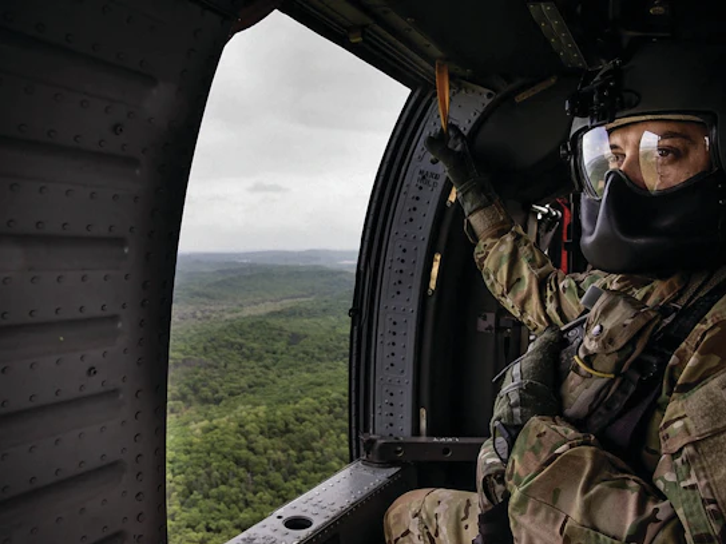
depth of the clear visor lens seen at <646, 154>
Options: 23.7 inches | 36.3 inches
36.3 inches
Is the camera more than 20 inches away from the black face mask seen at <658, 226>?
Options: Yes | No
Yes
In this picture, how far from the camera is the camouflage glove seen at <527, 390>?
Options: 273.4 inches | 140.8 inches | 72.5 inches | 37.3 inches
37.3 inches
need distance the camouflage glove seen at <527, 390> to the flight helmet seen at <685, 158>
Options: 8.4 inches | 19.7 inches | 12.9 inches
12.9 inches
Next, the distance between the black face mask seen at <658, 226> and the clear visor lens seen at <646, 154>.
Options: 7.0 inches | 3.6 inches
3.6 inches
